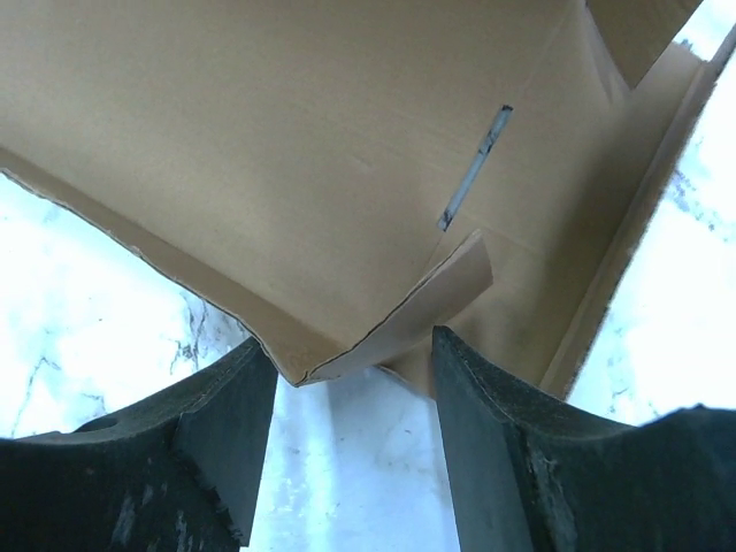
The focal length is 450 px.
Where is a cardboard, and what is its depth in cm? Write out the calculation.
Position in the image: (277, 150)
Edge pixels: (46, 196), (633, 196)
Span in the image = 633 − 46 = 587 px
Physical span ≈ 25.5 cm
Distance = focal length × physical span / span in the image = 450 × 25.5 / 587 = 19.5 cm
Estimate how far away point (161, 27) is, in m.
0.209
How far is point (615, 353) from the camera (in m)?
0.177
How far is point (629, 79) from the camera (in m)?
0.185
